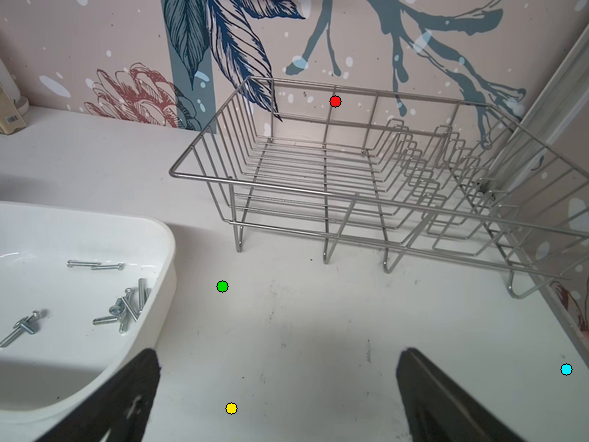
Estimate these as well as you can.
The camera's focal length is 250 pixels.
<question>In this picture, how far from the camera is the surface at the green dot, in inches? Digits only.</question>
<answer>11.0</answer>
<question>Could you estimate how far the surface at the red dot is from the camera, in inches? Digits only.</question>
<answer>19.4</answer>
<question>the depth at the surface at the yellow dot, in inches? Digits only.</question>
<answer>8.0</answer>
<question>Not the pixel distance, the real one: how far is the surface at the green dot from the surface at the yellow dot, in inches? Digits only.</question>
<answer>4.4</answer>
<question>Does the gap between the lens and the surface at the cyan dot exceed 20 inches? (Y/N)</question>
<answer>N</answer>
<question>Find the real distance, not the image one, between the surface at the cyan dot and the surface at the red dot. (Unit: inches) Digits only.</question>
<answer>18.2</answer>
